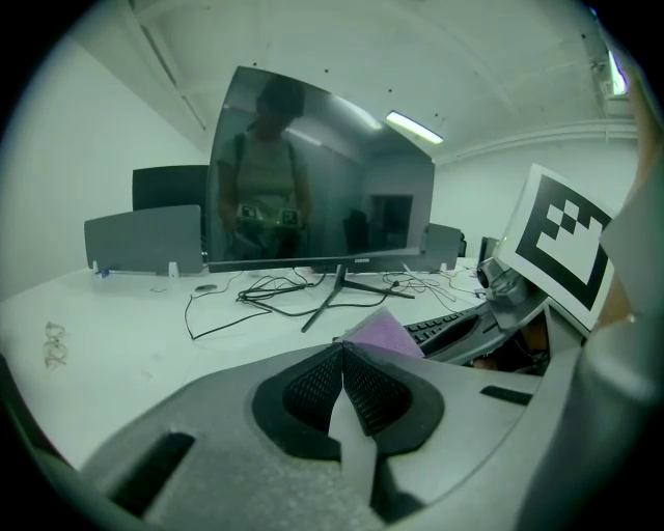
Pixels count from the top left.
* **camera-nearest of the point at x=279, y=191 and the point at x=301, y=241:** The point at x=279, y=191
* **closer to viewer the point at x=264, y=247 vs the point at x=257, y=364:** The point at x=257, y=364
* **viewer distance to the point at x=316, y=386:** 7.0 cm
